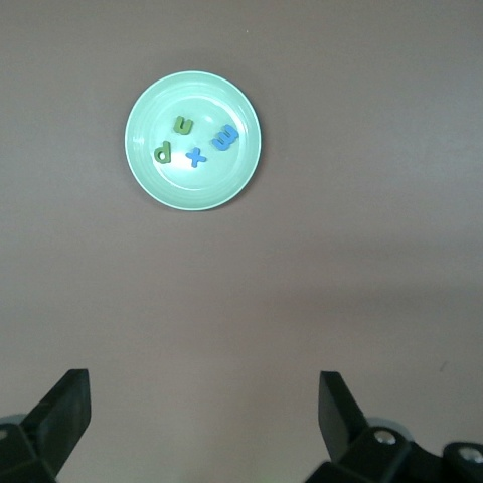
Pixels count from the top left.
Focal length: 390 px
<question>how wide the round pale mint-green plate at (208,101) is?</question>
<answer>roughly 7.8 inches</answer>
